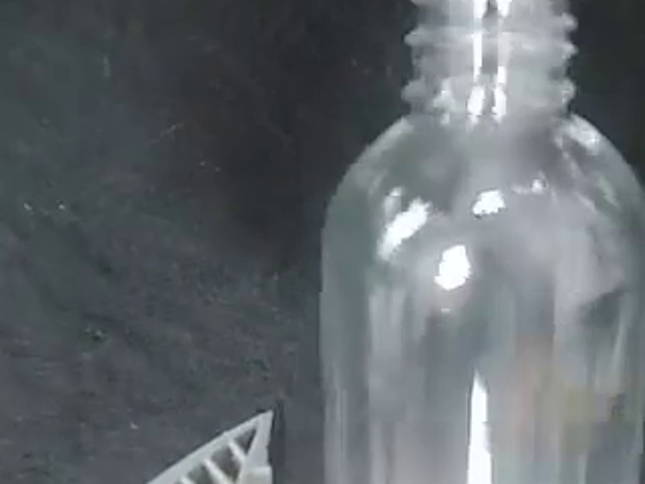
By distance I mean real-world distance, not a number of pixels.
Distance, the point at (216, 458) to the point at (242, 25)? ~59 mm
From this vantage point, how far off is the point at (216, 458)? ~119 mm
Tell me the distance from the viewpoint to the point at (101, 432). ~154 mm
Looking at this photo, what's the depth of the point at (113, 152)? ~137 mm
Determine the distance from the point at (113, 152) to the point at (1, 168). ~17 mm
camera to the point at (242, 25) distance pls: ~130 mm
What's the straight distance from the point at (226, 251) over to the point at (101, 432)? ~40 mm
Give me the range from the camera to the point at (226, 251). ~142 mm
